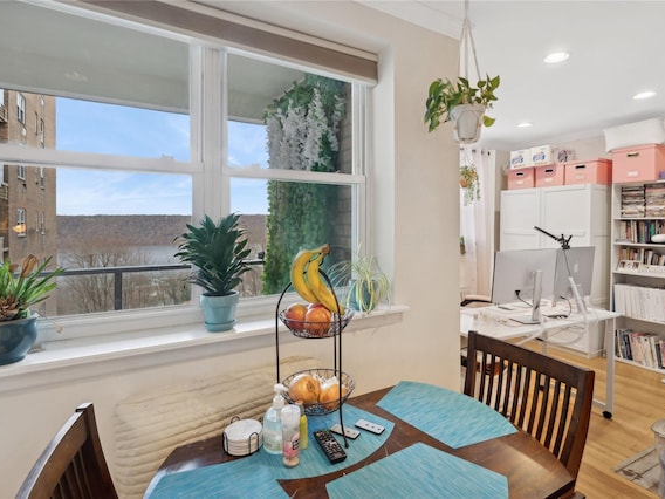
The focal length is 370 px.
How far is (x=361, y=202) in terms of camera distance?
1.98 m

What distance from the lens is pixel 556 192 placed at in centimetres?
411

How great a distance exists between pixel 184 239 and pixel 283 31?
39.9 inches

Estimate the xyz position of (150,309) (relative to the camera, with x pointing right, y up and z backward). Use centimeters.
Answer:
(-74, -24, -151)

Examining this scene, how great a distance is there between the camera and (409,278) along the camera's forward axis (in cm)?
191

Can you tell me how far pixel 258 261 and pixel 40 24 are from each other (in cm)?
118

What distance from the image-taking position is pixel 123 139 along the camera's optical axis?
145 cm

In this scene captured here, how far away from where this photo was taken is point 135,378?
129 centimetres

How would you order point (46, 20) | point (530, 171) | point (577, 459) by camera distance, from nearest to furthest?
point (577, 459) → point (46, 20) → point (530, 171)

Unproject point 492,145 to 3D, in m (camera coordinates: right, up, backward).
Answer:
(2.00, 1.30, -4.73)

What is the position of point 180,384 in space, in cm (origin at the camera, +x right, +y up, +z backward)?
(-55, -49, -135)

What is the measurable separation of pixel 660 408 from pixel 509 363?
250 cm

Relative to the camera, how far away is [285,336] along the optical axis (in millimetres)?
1598

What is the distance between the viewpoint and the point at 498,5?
184 cm

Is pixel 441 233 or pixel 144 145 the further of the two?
pixel 441 233

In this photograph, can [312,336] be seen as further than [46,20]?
No

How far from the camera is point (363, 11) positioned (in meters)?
1.73

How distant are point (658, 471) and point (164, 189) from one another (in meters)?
2.96

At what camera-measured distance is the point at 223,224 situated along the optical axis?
55.4 inches

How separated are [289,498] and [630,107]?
4151 mm

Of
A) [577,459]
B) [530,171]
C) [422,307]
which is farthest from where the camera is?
[530,171]

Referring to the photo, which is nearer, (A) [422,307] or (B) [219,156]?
(B) [219,156]

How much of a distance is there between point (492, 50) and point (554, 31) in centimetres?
33
